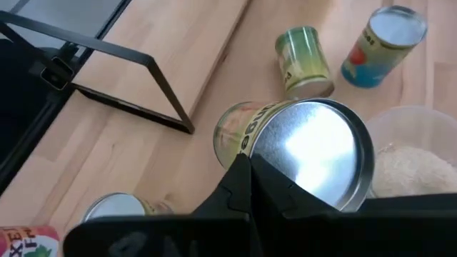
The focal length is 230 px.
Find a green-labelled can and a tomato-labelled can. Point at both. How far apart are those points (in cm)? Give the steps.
Green-labelled can: pixel (303, 66), depth: about 31.2 cm
Tomato-labelled can: pixel (394, 31), depth: about 28.6 cm
Offset in the image plane: about 11.2 cm
Depth offset = 31.2 - 28.6 = 2.6 cm
Straight-line distance = sqrt(offset in the image plane^2 + depth offset^2) = sqrt(11.2^2 + 2.6^2) = 11.5 cm
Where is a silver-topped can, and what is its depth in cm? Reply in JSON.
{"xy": [307, 134], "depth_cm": 13.1}
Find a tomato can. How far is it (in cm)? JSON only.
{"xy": [119, 203], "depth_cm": 22.8}
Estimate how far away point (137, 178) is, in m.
0.33
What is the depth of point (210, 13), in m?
0.39
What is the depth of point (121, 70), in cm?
35.2
